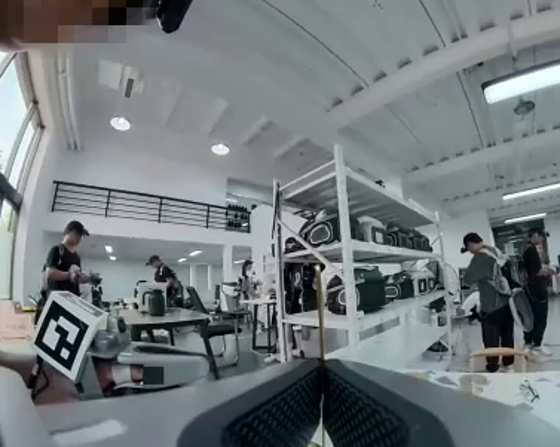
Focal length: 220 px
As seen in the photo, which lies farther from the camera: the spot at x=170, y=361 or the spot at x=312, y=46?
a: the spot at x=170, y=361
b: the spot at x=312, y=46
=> b
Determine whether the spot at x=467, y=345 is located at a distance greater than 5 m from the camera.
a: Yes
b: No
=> b
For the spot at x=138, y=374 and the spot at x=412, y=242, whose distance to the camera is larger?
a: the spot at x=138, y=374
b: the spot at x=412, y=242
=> b
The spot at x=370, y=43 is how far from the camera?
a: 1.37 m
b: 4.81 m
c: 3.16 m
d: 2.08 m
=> a
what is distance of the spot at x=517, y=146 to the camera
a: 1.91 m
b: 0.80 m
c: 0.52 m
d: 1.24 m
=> a
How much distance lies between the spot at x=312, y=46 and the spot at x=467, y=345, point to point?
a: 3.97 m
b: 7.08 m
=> a
